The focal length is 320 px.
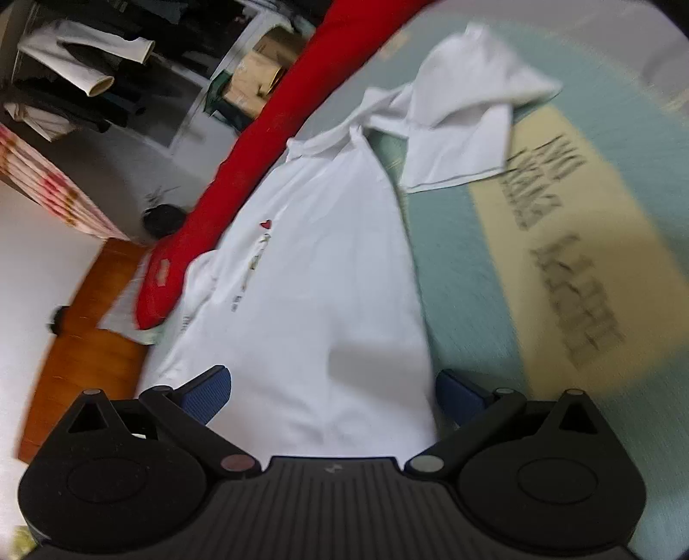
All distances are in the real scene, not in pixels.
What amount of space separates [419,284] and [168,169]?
284.9cm

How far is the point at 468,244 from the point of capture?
0.147 meters

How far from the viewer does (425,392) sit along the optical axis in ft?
0.430

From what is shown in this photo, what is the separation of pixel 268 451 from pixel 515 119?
0.269 metres

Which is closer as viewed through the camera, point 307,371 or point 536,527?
point 536,527

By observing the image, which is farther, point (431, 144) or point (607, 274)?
point (431, 144)

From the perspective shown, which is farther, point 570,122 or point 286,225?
point 286,225

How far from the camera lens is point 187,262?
3.193ft

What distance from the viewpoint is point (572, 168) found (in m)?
0.109

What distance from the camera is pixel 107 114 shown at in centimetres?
145.2

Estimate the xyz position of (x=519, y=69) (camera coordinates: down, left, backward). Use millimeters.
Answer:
(-132, -107, -129)

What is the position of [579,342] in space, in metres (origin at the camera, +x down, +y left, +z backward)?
(0.017, -0.086, -0.087)

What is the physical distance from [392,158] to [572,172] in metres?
0.157

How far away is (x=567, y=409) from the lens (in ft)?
0.231

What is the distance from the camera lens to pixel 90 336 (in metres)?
1.288

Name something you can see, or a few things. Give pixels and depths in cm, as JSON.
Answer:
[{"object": "printed lettering", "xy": [568, 267], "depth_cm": 10.0}, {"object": "headboard", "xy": [86, 340], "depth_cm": 126.3}]

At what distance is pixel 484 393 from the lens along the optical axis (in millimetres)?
97

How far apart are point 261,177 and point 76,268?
1.520m
